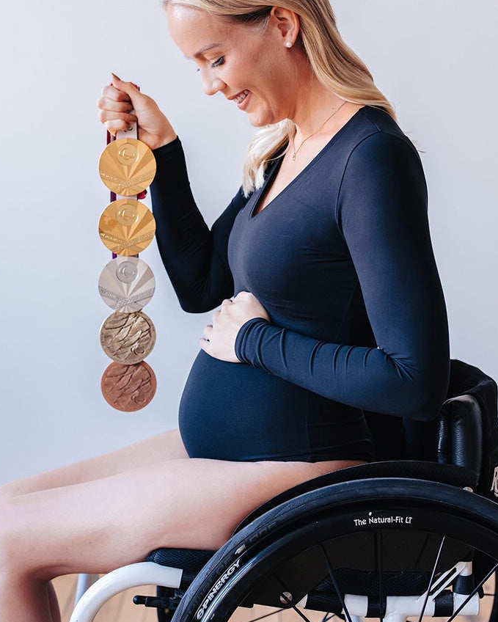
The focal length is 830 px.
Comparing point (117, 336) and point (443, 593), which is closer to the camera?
point (443, 593)

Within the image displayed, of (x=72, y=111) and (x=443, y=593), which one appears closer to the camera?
(x=443, y=593)

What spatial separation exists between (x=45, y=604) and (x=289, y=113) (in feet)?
2.47

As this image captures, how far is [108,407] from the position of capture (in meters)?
2.26

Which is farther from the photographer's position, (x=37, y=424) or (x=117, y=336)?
(x=37, y=424)

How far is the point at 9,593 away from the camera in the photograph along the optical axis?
104 centimetres

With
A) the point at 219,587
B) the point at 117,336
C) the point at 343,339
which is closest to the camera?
the point at 219,587

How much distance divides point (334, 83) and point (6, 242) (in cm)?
130

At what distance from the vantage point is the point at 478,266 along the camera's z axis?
2214 mm

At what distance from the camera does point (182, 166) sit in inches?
55.2

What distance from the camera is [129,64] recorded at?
2.09 metres

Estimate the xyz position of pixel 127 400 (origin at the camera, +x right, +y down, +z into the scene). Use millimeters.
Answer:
(-197, 145, 1348)

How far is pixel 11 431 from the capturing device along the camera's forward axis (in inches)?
89.7

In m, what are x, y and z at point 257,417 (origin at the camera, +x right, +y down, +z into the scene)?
(0.01, 0.14, 1.09)

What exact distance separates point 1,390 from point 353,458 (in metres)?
1.40

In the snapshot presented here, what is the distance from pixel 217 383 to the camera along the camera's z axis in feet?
3.74

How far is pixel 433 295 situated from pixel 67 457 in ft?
5.16

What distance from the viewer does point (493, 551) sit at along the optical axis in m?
0.94

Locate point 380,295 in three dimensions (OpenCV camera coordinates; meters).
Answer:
(0.15, -0.02, 0.96)

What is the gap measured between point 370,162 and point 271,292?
8.7 inches

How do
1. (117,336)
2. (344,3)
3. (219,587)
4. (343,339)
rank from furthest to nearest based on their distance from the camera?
(344,3)
(117,336)
(343,339)
(219,587)

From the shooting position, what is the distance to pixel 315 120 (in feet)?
3.85

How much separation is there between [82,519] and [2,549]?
4.2 inches
